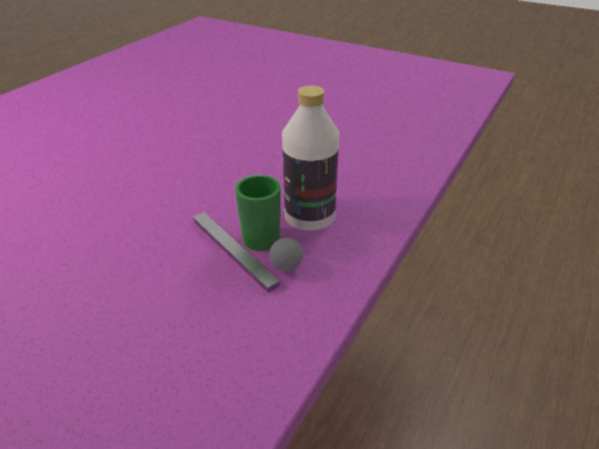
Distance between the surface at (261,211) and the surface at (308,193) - 0.07 m
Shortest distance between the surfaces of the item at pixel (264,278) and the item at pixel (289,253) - 0.01 m
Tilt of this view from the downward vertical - 52 deg
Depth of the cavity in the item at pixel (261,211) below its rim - 0.08 m
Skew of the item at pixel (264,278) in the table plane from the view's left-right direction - 51 deg
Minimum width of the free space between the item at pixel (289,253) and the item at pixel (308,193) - 0.05 m
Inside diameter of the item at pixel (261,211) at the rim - 0.05 m
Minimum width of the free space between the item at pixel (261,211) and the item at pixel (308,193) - 0.02 m
